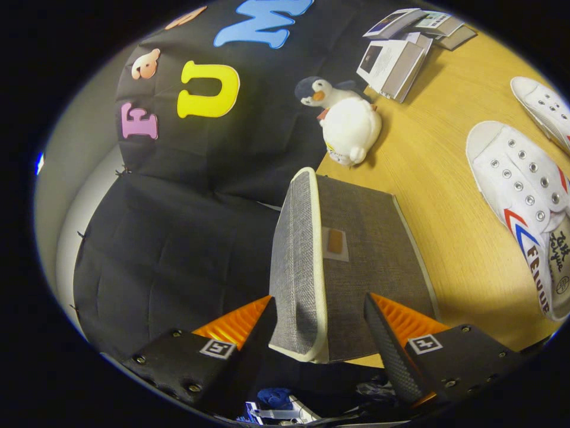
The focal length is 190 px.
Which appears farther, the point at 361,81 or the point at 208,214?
the point at 208,214

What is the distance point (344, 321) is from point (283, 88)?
2.630 feet

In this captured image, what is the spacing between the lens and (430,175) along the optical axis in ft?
0.773

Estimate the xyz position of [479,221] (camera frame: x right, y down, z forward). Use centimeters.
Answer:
(22.7, 0.7, 14.4)

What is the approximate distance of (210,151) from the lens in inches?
34.96

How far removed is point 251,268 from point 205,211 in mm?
434

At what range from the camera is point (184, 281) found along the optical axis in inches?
30.50

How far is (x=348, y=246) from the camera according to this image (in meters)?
0.198

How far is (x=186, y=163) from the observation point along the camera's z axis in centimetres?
96.1

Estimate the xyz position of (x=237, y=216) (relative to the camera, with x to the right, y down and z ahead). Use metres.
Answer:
(-0.266, 0.011, 1.058)

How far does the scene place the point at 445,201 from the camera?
0.203m

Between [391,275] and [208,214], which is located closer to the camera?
[391,275]

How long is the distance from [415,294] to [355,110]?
41.1 cm

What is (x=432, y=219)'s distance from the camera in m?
0.225

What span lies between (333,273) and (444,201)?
0.199 metres

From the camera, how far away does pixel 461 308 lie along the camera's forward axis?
135mm

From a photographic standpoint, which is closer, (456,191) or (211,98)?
(456,191)

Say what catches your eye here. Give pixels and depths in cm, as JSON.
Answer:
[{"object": "black cloth wall", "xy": [181, 238], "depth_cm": 89.6}, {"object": "grey fabric storage box", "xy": [348, 262], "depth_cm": 18.5}, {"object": "white plush toy", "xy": [351, 127], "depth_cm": 36.1}, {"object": "plush penguin", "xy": [322, 93], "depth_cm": 40.8}, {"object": "wooden table", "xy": [443, 238], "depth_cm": 19.8}]
